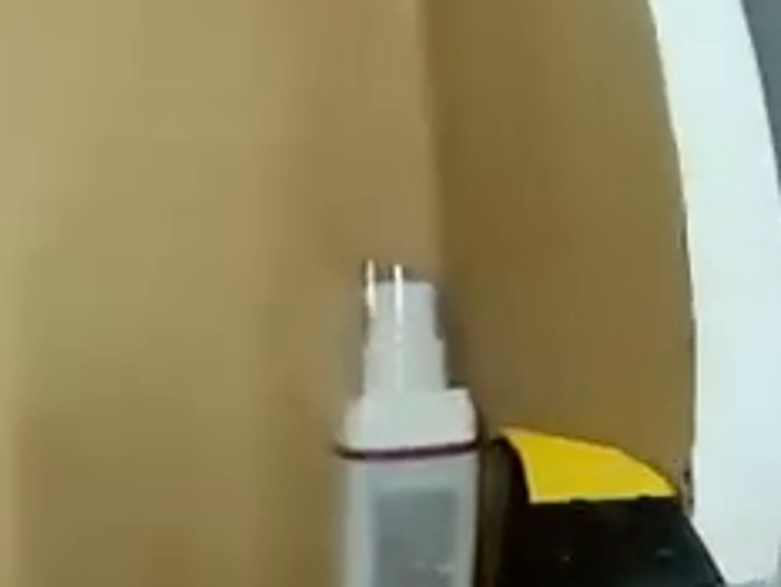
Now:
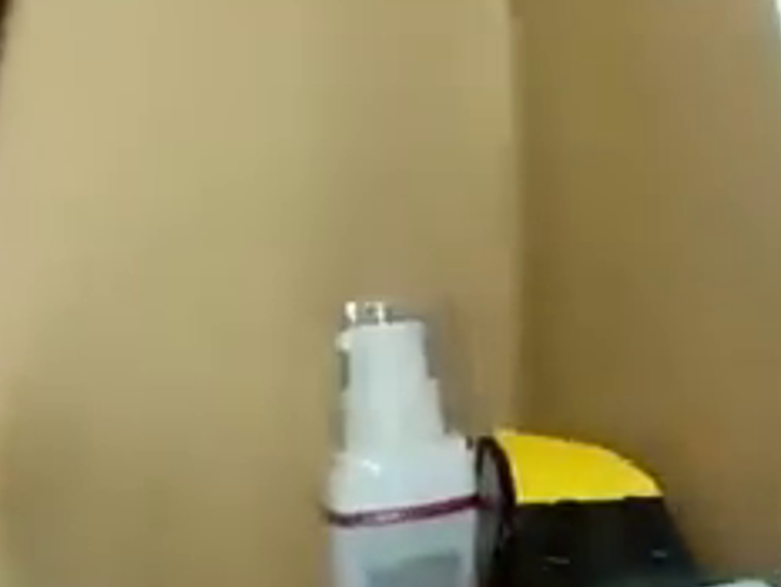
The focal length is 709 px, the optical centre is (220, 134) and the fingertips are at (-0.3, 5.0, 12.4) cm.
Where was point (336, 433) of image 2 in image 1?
[354, 381]
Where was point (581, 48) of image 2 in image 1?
[485, 28]
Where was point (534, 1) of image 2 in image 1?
out of view
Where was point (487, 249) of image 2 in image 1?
[414, 226]
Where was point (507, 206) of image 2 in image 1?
[428, 184]
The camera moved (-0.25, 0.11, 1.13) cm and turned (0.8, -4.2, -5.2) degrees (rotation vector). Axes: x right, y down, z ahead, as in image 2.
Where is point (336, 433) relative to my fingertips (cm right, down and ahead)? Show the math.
Match in image 1: (354, 381)
Lens distortion: too large to triangulate
Depth by eye: about 13.6 cm
Right of the camera: about 2.4 cm
Down from the camera: about 6.2 cm
From the fingertips = (right, down, depth) - fingertips = (2.4, 6.2, 13.6) - (-0.3, 5.0, 12.4) = (2.7, 1.2, 1.2) cm
If I closed now, would that point be between the fingertips? maybe
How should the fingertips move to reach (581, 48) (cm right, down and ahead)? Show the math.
Match in image 1: (485, 28)
Lens distortion: too large to triangulate
Depth by eye: about 13.1 cm
Right of the camera: about 7.4 cm
Down from the camera: about -1.8 cm
From the fingertips = (right, down, depth) - fingertips = (7.4, -1.8, 13.1) - (-0.3, 5.0, 12.4) = (7.7, -6.8, 0.7) cm
If I closed now, would that point be between the fingertips? no
